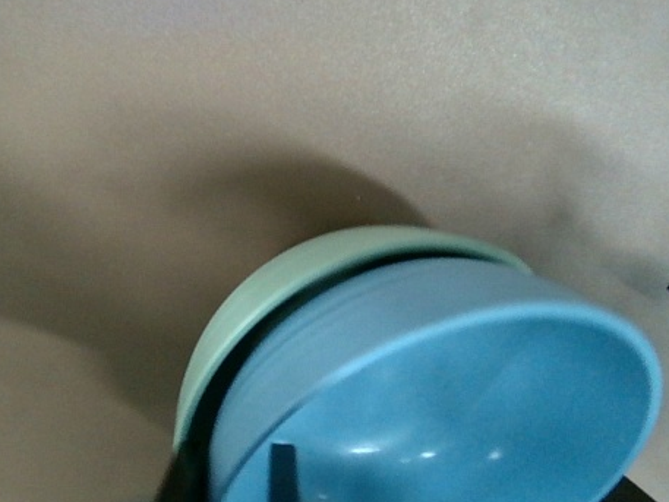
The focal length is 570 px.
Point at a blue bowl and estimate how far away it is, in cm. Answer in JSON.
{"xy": [458, 397], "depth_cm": 20.7}
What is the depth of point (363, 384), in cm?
20.7
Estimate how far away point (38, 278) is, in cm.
19.7
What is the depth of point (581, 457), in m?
0.180
